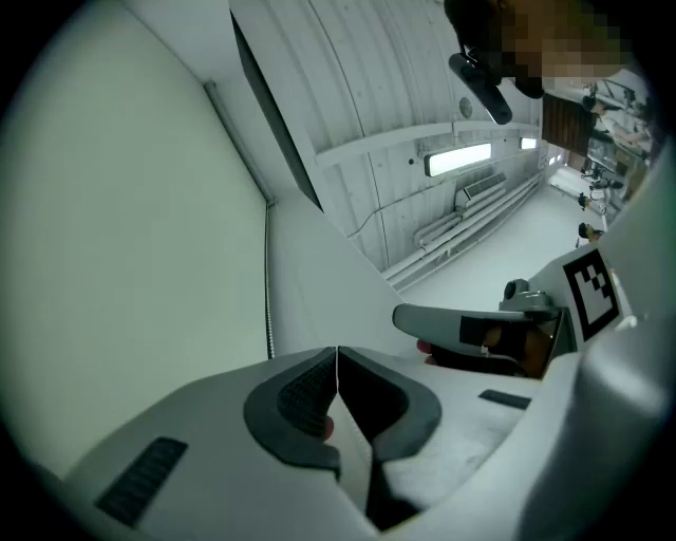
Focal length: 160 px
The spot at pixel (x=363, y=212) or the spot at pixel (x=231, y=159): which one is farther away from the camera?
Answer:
the spot at pixel (x=363, y=212)
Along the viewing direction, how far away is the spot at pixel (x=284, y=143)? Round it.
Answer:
0.9 m
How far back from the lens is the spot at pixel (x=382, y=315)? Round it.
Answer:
0.2 m
